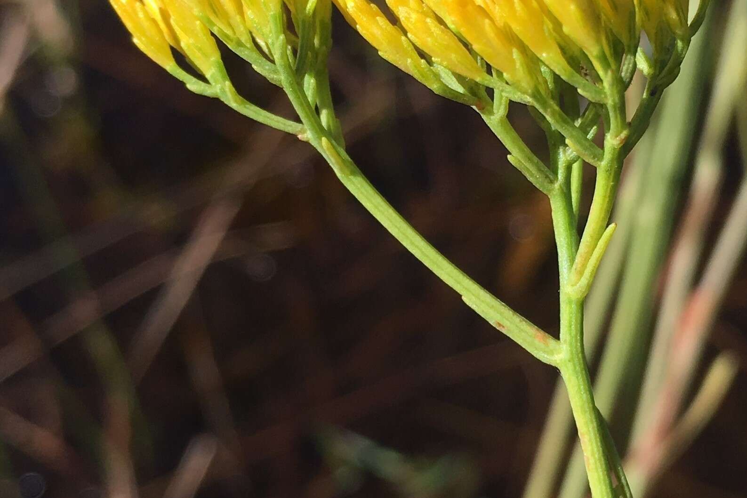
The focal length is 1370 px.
[request] camera to the slender green branch @ (403,228) distance pls
[reply] Approx. 8.6 cm
[request] How much length does the slender green branch @ (403,228) have?
[reply] Approx. 2.8 cm
